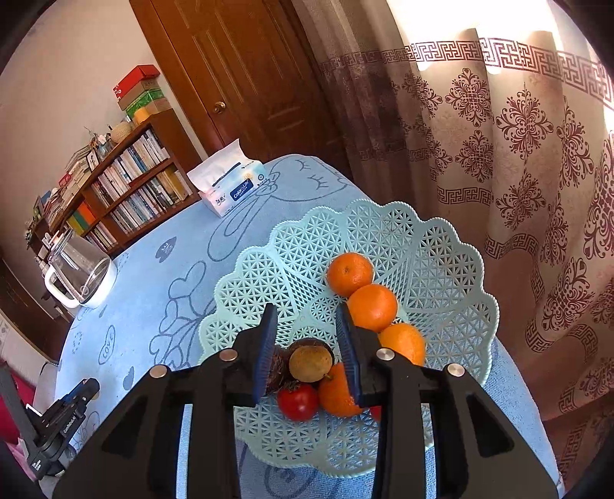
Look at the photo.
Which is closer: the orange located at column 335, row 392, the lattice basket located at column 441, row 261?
the orange
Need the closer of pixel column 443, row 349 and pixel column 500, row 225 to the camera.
pixel column 443, row 349
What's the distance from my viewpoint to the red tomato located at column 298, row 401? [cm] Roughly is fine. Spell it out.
thirteen centimetres
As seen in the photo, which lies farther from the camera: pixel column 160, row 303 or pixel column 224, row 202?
pixel column 224, row 202
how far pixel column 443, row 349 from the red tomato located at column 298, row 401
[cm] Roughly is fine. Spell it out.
ten centimetres
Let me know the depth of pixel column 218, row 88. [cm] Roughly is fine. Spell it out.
one hundred centimetres
